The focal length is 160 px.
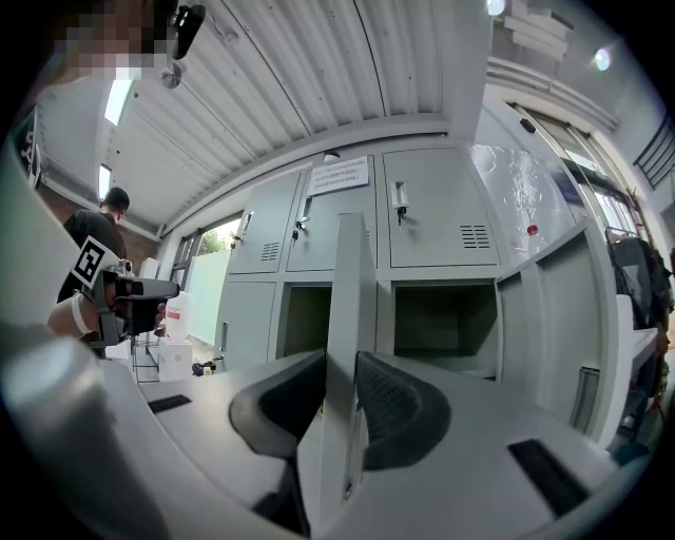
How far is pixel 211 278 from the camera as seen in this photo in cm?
198.6

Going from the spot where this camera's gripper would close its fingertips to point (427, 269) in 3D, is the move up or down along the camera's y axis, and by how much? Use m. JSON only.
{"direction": "up", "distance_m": 0.063}

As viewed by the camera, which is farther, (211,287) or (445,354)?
(211,287)

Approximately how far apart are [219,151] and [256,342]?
2200mm

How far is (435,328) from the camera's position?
0.622m

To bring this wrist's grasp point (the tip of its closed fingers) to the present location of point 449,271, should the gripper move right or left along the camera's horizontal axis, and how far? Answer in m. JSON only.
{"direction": "right", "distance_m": 0.247}

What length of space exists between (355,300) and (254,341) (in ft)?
1.477

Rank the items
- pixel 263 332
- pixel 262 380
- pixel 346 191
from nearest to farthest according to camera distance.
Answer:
pixel 262 380, pixel 263 332, pixel 346 191

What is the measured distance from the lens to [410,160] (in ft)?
1.382

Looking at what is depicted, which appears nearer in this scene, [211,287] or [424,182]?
[424,182]

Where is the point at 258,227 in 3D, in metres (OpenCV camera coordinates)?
(-0.309, -0.178, 0.560)

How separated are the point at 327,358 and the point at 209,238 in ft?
10.855

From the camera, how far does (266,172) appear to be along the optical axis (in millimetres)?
1521

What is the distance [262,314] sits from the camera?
1.447 feet

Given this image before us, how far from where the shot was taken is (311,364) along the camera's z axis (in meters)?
0.092

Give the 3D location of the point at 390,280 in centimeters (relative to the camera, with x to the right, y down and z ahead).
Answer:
(11.4, 1.4, 34.8)

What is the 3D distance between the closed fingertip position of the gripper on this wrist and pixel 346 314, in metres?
0.027

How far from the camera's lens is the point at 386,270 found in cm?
35.7

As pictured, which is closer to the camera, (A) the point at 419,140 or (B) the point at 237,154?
(A) the point at 419,140

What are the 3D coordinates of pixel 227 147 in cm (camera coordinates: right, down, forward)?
(-127.2, -143.6, 129.7)

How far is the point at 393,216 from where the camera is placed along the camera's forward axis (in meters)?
0.389

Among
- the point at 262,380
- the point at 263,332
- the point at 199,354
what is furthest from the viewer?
the point at 199,354

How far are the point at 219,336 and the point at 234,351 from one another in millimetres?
107

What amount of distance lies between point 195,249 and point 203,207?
0.918 meters

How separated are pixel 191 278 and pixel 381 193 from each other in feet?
10.978

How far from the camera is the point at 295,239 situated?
47.5cm

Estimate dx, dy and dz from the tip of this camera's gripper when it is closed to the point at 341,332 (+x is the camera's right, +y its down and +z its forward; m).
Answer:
(0.008, -0.011, 0.003)
